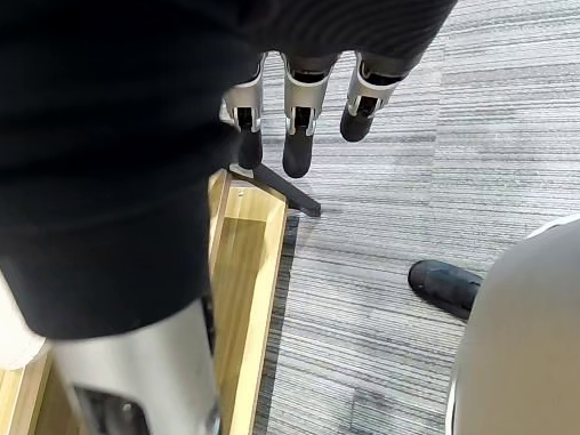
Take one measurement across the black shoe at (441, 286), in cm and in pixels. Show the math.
Real size ≈ 6.4 cm
Endpoints: (434, 305), (450, 264)
Size in the image = √((450 − 434)² + (305 − 264)²) = 44 px
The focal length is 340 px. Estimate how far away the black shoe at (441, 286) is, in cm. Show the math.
Depth = focal length × real size ÷ size in the image = 340 × 6.4 ÷ 44 = 49.5 cm
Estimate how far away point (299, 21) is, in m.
0.068
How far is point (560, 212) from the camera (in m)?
0.477
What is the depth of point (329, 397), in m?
0.550
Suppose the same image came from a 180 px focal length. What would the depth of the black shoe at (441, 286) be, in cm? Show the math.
Depth = focal length × real size ÷ size in the image = 180 × 6.4 ÷ 44 = 26.2 cm
